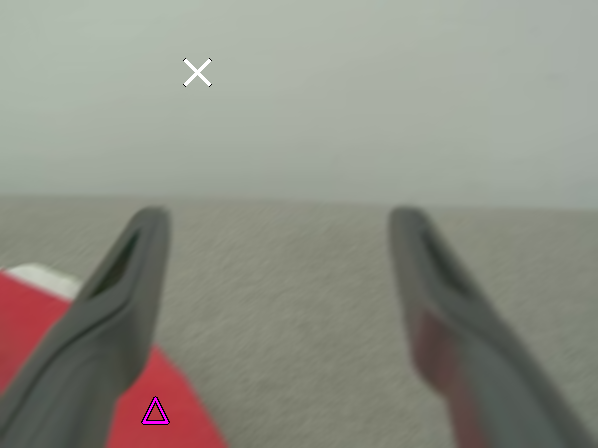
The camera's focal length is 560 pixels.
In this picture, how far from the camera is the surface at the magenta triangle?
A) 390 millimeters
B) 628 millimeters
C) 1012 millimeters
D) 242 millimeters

D)

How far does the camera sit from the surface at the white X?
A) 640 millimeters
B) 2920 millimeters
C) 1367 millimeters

A)

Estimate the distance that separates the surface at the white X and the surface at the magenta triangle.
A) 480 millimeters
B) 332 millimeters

A)

